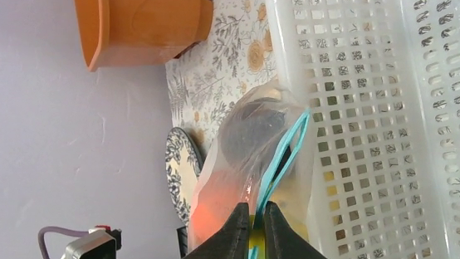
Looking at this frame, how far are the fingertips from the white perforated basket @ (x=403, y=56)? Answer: 186 mm
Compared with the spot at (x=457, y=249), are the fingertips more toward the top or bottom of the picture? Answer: top
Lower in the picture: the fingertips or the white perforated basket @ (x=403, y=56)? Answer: the fingertips
